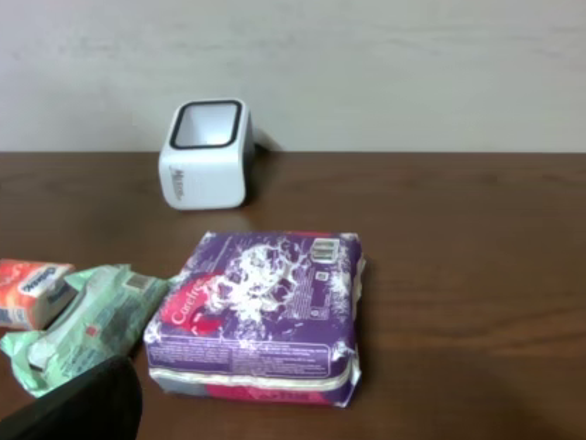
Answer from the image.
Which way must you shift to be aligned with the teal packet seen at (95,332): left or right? To bring the tool in line with the teal packet seen at (95,332), nudge it left.
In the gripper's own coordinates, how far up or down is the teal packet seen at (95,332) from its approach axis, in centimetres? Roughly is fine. The up/down offset of the teal packet seen at (95,332) from the tool axis, in the gripper's own frame, is 11 cm down.
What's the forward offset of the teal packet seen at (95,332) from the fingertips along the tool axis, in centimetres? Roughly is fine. The fingertips would draw level with the teal packet seen at (95,332) after a forward move of 16 cm.
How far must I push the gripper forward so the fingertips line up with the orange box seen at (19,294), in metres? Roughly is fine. The along-axis distance from the fingertips to the orange box seen at (19,294) works out to 0.21 m.
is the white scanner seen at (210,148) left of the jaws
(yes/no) yes
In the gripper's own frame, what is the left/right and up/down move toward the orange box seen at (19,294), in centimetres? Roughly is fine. The alignment correction needed for the orange box seen at (19,294) in the end effector's frame is 25 cm left and 11 cm down.
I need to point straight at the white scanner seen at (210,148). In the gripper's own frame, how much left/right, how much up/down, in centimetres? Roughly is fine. The sideways and vertical offset from the gripper's axis to the white scanner seen at (210,148) is 15 cm left and 5 cm down.
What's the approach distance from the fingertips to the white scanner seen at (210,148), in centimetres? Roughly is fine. The fingertips would draw level with the white scanner seen at (210,148) after a forward move of 38 cm.
